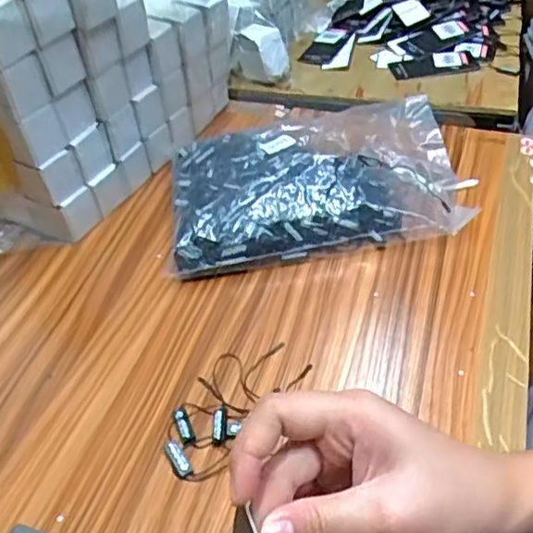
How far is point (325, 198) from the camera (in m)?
0.567
